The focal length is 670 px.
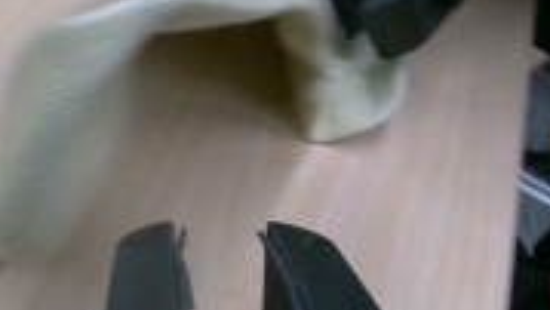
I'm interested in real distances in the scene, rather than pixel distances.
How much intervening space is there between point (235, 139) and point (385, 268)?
0.051 meters

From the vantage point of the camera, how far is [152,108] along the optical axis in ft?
0.560

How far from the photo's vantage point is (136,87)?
0.172m

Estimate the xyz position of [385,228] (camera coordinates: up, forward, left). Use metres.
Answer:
(-0.020, 0.185, -0.029)

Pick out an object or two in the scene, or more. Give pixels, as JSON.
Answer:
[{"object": "sock", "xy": [182, 19]}]

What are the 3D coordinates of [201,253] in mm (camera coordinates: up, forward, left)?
(-23, 151, 17)

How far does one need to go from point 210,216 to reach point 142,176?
0.019 m

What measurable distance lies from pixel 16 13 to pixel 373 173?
0.106 m

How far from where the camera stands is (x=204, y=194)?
162mm

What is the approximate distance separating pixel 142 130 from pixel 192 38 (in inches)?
1.58

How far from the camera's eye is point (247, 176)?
0.172 metres

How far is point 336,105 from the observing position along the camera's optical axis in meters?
0.192

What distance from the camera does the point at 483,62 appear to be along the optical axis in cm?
25.5

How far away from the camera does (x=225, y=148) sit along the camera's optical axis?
6.87 inches

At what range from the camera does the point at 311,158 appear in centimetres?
18.7
